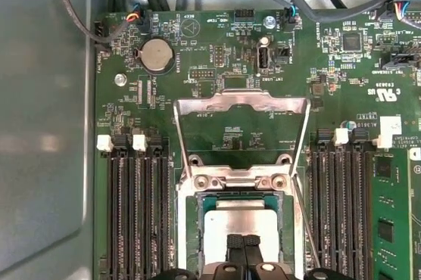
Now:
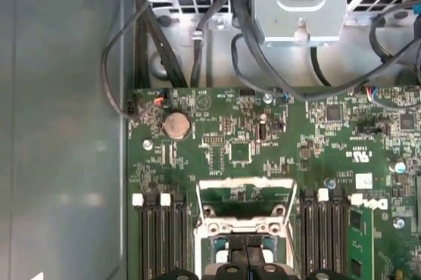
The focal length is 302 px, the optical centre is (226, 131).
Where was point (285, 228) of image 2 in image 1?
[293, 183]
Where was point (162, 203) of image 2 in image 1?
[135, 148]
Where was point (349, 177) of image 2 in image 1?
[372, 120]
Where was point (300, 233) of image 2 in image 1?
[311, 190]
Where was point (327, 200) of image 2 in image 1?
[346, 143]
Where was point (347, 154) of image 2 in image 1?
[370, 91]
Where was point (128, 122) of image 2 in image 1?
[97, 52]
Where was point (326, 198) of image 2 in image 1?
[345, 140]
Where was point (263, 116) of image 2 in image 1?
[265, 40]
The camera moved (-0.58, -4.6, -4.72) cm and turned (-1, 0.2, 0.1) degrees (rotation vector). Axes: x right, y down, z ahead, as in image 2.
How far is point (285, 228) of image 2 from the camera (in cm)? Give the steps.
Same point in image 1: (293, 183)
Lens distortion: small
With the camera's turn undone = (293, 183) rotated by (1, -0.2, -0.1) degrees = (292, 177)
Disparity in y = 177 - 228 = -51 px
Pixels from centre = 177 - 131 = 46 px
Depth = (focal length · move down - pixels from centre · move ahead) / disparity = (302 · (-4.6) - 46 · (-4.72)) / (-51) = (-1389.2 - (-217.12)) / (-51) = -1172.08 / (-51) = 23.0 cm
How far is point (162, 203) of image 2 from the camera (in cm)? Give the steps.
Same point in image 1: (135, 148)
Lens distortion: small
With the camera's turn undone = (135, 148) rotated by (1, -0.2, -0.1) degrees = (134, 143)
Disparity in y = 143 - 203 = -60 px
Pixels from centre = 143 - 131 = 12 px
Depth = (focal length · move down - pixels from centre · move ahead) / disparity = (302 · (-4.6) - 12 · (-4.72)) / (-60) = (-1389.2 - (-56.64)) / (-60) = -1332.56 / (-60) = 22.2 cm
